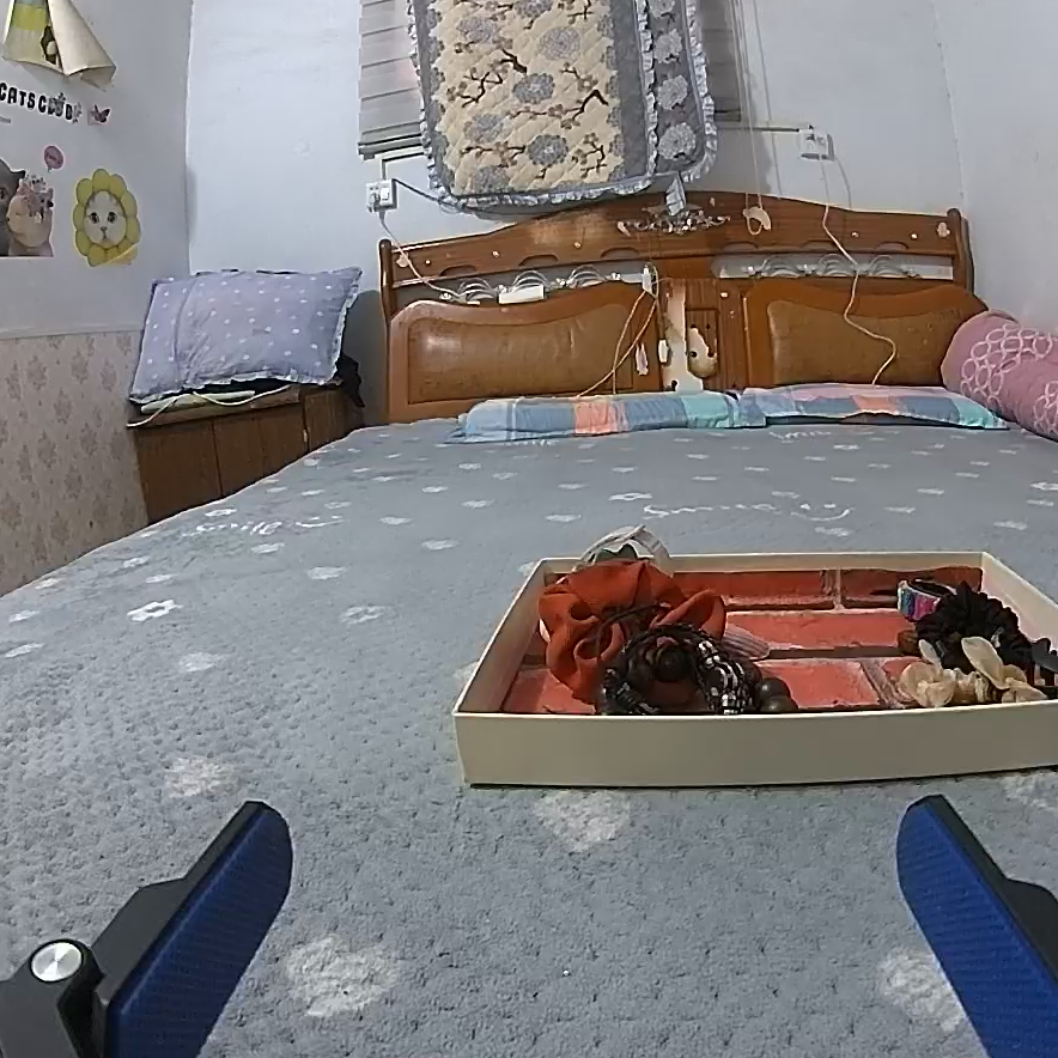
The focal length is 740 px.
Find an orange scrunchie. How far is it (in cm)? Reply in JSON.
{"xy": [579, 608], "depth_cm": 38.7}
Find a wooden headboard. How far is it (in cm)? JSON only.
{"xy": [460, 348], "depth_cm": 197.6}
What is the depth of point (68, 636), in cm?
50.3
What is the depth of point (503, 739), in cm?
30.7
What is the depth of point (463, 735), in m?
0.308
